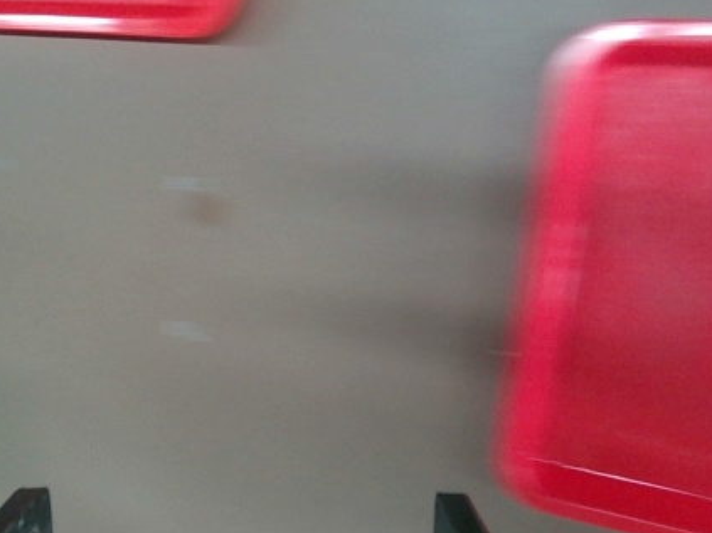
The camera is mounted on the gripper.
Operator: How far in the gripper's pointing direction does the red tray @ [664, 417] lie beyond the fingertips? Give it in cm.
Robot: 27.7 centimetres.
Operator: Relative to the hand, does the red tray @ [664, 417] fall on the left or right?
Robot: Right.
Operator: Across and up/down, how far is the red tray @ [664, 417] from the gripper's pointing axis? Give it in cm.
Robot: 27.2 centimetres right, then 7.6 centimetres down.
